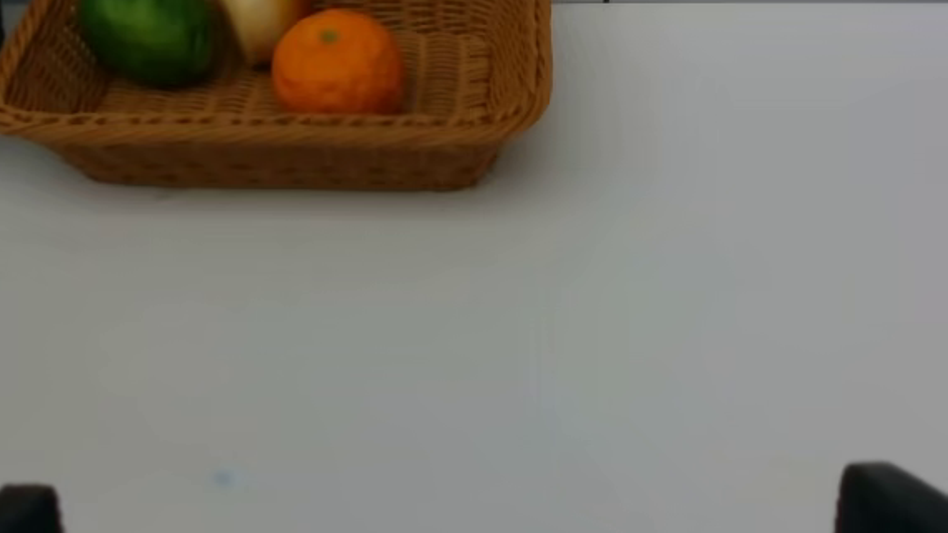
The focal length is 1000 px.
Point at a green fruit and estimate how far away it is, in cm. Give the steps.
Location: (146, 22)
Edge pixels: (78, 23), (211, 23)
Apparent span = 211 - 78 = 133 px
Real span ≈ 7.5 cm
Depth = focal length · real span / apparent span = 1000 · 7.5 / 133 = 56.4 cm
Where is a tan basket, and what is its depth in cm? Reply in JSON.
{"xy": [500, 47], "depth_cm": 59.3}
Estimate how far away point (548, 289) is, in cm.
49.2
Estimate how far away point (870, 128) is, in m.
0.563
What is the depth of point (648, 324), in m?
0.473
